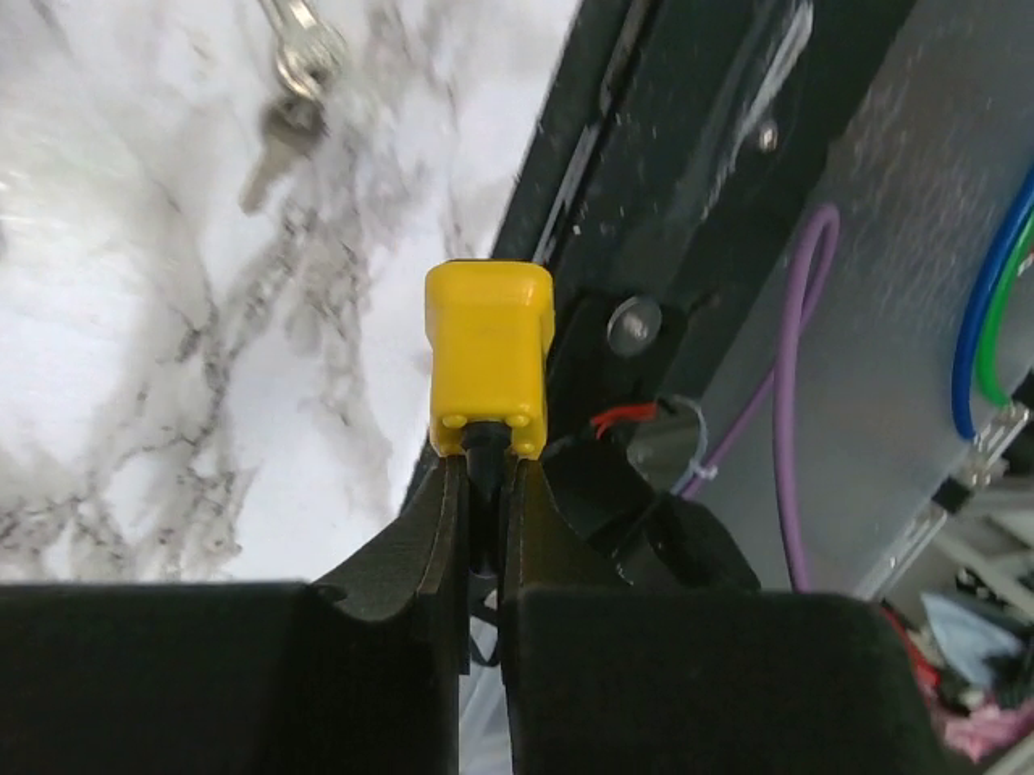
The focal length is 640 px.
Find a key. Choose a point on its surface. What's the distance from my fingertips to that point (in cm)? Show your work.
Where the fingertips would meet: pixel (493, 475), depth: about 14.9 cm
Key: pixel (311, 47), depth: about 18.7 cm
Forward = object depth - fingertip depth = 18.7 - 14.9 = 3.8 cm
Right of the fingertips: about -5.6 cm
Down from the fingertips: about -12.2 cm
Distance = sqrt(forward^2 + right^2 + down^2) = sqrt(3.8^2 + (-5.6)^2 + (-12.2)^2) = 14.0 cm
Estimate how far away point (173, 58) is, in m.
0.174
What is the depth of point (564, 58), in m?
0.227
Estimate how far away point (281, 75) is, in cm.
18.7
